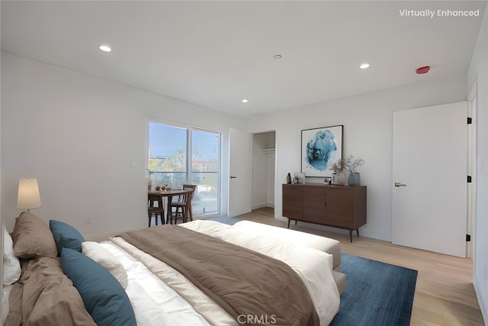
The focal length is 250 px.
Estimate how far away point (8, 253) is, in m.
1.466
